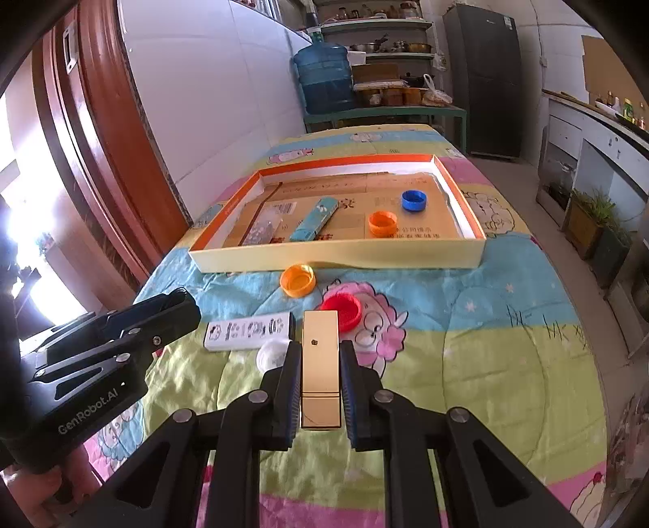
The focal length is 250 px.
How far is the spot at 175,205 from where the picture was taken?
I'd say 35.0 centimetres.
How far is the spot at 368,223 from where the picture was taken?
I'd say 26.8 centimetres.
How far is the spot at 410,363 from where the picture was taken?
I'd say 15.4 centimetres.
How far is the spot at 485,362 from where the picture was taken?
I'd say 13.9 centimetres.
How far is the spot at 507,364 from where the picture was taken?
I'd say 13.1 centimetres.
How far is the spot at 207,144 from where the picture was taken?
I'd say 40.8 centimetres.
